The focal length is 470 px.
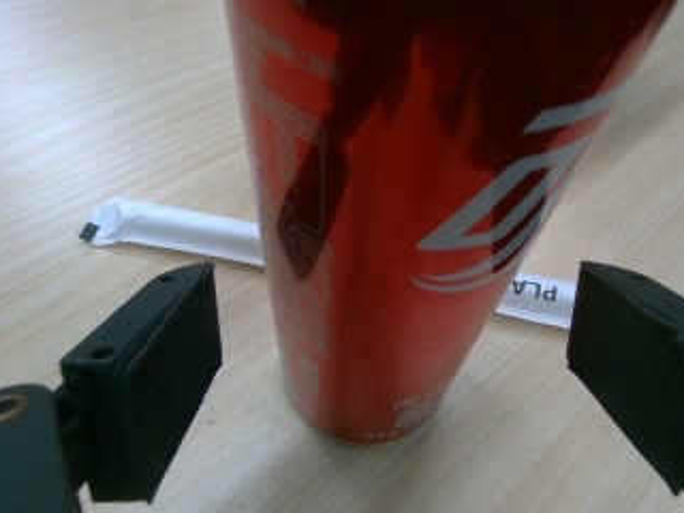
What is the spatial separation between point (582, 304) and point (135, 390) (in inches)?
3.26

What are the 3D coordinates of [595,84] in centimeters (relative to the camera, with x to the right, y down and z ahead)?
(3.3, -2.2, 5.8)

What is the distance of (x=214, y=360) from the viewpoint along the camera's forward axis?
0.099 metres

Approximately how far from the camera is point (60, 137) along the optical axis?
22.8 cm

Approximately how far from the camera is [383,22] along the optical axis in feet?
0.170

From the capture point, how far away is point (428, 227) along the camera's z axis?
73mm

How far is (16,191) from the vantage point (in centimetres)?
20.7

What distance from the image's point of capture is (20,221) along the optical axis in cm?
19.7

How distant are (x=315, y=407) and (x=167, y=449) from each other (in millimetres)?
64

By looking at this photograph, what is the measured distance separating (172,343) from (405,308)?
0.042 meters

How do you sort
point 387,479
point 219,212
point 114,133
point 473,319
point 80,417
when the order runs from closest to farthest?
point 80,417, point 473,319, point 387,479, point 219,212, point 114,133

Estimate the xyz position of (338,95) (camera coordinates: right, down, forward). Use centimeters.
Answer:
(0.0, -2.1, 6.1)

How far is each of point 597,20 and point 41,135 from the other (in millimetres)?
251

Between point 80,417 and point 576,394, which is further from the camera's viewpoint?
point 576,394

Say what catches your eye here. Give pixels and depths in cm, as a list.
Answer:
- straw (187, 231): 19.2 cm
- can (390, 214): 7.3 cm

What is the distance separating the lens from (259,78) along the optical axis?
0.221ft

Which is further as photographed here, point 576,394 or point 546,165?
point 576,394

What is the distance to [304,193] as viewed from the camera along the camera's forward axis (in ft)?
0.252
